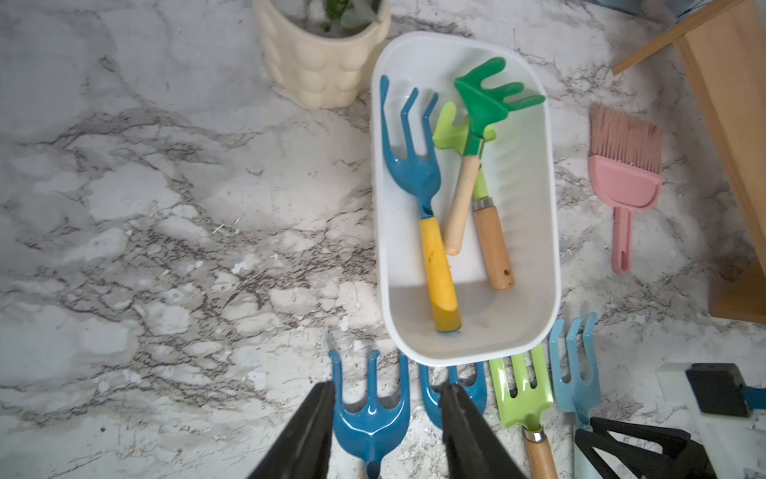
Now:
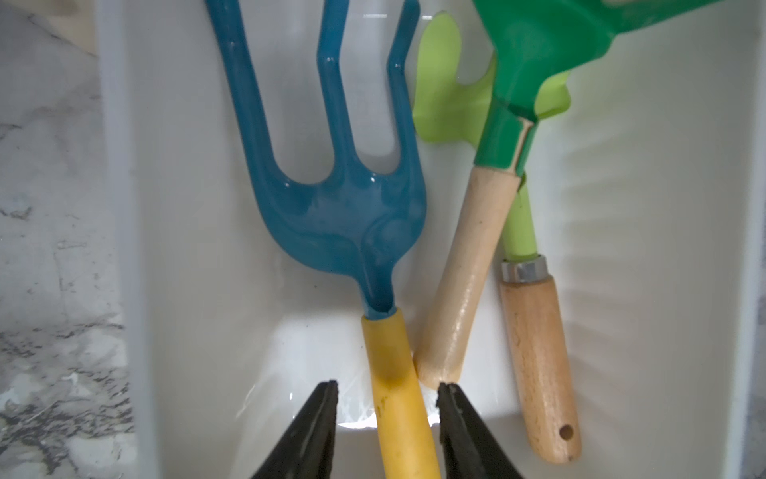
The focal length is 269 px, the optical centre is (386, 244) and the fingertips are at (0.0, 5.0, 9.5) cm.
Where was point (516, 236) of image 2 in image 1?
[479, 188]
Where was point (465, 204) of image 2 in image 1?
[461, 169]
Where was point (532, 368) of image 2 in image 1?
[490, 245]
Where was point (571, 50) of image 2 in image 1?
[495, 116]
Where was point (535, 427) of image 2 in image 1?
[494, 273]
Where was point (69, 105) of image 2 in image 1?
[284, 125]
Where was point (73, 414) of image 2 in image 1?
[273, 276]
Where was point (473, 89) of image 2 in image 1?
[460, 127]
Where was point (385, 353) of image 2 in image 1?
[433, 230]
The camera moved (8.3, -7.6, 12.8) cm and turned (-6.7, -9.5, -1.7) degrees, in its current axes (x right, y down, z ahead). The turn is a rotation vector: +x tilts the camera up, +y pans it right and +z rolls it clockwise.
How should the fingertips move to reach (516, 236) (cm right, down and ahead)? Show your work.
Same point in image 1: (479, 188)
Lens distortion: small, but non-square pixels can throw off triangulation
Depth by eye ≈ 11.8 cm
Right of the camera = (x - centre x) * depth / focal length = (516 - 386) * 11.8 / 269 = 5.7 cm
Down from the camera = (y - centre y) * depth / focal length = (236 - 244) * 11.8 / 269 = -0.4 cm
From the fingertips = (right, down, depth) - fingertips = (5.7, -0.4, 11.8) - (0.0, 5.0, 9.5) = (5.7, -5.4, 2.3) cm
Would the fingertips close on that exact spot? no
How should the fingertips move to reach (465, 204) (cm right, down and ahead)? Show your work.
Same point in image 1: (461, 169)
Lens distortion: small, but non-square pixels can throw off triangulation
Depth by eye ≈ 10.0 cm
Right of the camera = (x - centre x) * depth / focal length = (465 - 386) * 10.0 / 269 = 2.9 cm
Down from the camera = (y - centre y) * depth / focal length = (204 - 244) * 10.0 / 269 = -1.5 cm
From the fingertips = (right, down, depth) - fingertips = (2.9, -1.5, 10.0) - (0.0, 5.0, 9.5) = (2.9, -6.5, 0.5) cm
Would the fingertips close on that exact spot? no
